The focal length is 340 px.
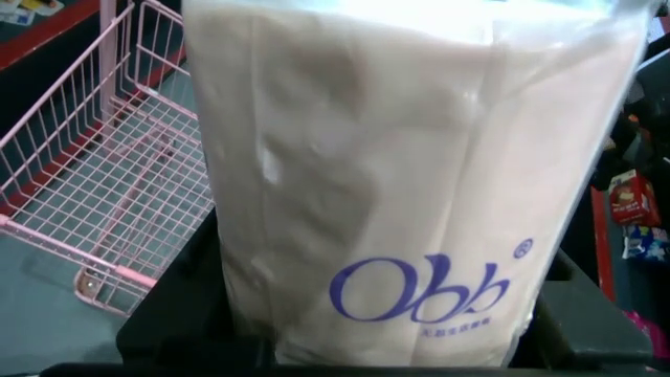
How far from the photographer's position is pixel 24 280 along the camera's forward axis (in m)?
1.000

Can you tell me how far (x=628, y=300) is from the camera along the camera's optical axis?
1.078 metres

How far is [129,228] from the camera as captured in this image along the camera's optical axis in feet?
3.752

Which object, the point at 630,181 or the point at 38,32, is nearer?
the point at 38,32

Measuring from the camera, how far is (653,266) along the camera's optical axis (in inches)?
45.19

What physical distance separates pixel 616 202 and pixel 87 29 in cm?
177.4

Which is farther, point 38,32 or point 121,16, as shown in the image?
point 38,32

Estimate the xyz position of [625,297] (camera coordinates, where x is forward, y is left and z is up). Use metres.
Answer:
(1.078, -0.919, -0.335)

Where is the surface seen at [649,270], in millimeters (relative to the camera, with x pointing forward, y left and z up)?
(1144, -1055, -264)

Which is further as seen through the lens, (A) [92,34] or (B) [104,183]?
(B) [104,183]

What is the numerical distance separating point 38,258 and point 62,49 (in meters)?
0.610

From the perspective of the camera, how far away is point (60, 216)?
1.105 meters

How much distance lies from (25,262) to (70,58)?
0.607 m

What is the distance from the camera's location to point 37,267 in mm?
1025

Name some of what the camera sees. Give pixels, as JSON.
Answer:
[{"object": "plastic-wrapped paper pack", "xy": [408, 168]}]

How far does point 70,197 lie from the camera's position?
1.122 meters

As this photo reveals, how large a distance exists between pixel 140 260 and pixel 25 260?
0.992ft

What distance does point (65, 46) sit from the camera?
2.943 ft
